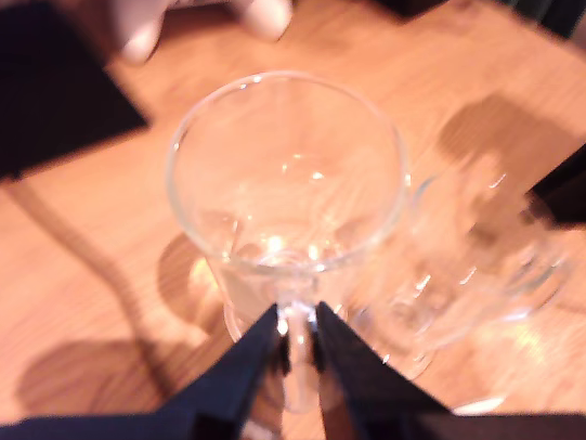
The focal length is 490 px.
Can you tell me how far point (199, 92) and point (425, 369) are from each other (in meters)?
0.270

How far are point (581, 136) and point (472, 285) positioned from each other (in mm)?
232

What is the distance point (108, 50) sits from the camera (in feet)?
1.346

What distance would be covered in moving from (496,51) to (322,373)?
515 millimetres

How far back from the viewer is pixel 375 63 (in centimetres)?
47.4

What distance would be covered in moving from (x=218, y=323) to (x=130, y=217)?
0.093 m

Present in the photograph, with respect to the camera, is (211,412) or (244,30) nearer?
(211,412)

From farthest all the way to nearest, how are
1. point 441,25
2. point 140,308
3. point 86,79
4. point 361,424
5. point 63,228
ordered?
point 441,25, point 86,79, point 63,228, point 140,308, point 361,424

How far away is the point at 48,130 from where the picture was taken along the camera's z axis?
34.0 centimetres

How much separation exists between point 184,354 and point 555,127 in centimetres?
39.6

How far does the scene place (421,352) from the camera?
0.297 m

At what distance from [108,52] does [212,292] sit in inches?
9.46

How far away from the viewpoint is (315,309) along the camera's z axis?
0.410 feet

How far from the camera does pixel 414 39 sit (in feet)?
1.688

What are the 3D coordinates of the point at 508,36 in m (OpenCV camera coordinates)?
(0.242, -0.207, 0.555)

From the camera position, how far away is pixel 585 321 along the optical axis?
335mm

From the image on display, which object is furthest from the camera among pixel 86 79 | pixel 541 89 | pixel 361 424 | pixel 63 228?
pixel 541 89

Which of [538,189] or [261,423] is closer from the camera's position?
[261,423]

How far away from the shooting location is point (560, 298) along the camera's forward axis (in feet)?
1.124

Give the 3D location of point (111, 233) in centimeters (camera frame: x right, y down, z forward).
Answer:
(-11.4, 0.8, 30.6)

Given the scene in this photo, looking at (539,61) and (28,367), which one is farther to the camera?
(539,61)

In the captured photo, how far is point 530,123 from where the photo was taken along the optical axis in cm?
46.1

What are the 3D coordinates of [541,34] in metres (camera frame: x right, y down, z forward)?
(0.288, -0.216, 0.574)
